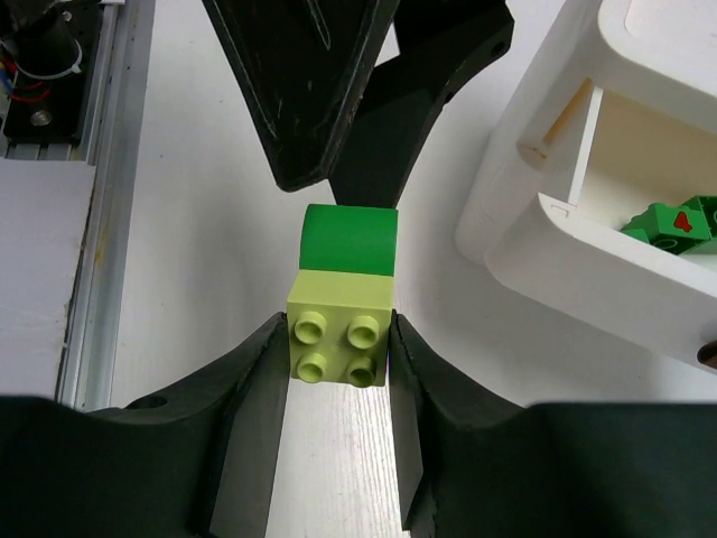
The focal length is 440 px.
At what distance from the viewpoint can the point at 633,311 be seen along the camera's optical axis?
0.790ft

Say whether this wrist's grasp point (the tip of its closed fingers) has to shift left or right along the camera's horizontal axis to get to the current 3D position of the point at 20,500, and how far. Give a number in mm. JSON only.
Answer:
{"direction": "left", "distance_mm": 19}

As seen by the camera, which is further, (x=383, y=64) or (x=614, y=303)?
(x=614, y=303)

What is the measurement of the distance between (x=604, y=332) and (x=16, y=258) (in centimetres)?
56.5

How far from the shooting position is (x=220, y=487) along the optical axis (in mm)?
68

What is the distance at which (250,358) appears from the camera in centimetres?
10.1

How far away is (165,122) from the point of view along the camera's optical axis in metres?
0.476

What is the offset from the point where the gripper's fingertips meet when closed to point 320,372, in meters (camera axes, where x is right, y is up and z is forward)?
(-0.006, -0.014, -0.012)

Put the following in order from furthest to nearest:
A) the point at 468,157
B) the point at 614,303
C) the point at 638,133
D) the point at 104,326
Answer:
the point at 468,157
the point at 104,326
the point at 638,133
the point at 614,303

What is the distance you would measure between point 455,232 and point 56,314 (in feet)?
1.256

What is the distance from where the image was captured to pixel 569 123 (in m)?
0.271

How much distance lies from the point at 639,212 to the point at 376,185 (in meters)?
0.212

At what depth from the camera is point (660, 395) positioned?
41.8cm

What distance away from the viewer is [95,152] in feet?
1.486

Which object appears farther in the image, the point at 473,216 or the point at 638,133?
the point at 473,216

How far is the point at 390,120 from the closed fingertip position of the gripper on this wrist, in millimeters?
95

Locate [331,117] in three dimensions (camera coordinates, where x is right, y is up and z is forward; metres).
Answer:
(-0.007, 0.040, 0.111)

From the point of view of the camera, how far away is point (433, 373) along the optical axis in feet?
0.306

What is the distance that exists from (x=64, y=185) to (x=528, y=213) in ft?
1.426

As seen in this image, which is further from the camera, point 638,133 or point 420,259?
point 420,259

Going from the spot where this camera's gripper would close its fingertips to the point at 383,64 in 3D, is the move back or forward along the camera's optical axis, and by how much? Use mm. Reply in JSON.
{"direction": "forward", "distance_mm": 46}

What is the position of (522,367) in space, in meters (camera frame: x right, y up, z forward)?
(0.155, -0.086, 0.414)

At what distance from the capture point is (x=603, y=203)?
0.296m

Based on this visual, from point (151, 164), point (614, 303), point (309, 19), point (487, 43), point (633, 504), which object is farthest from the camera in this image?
point (151, 164)

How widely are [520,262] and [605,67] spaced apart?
0.114 metres

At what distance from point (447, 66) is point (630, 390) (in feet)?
1.232

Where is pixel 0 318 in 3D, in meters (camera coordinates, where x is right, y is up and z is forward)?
(-0.308, -0.037, 0.373)
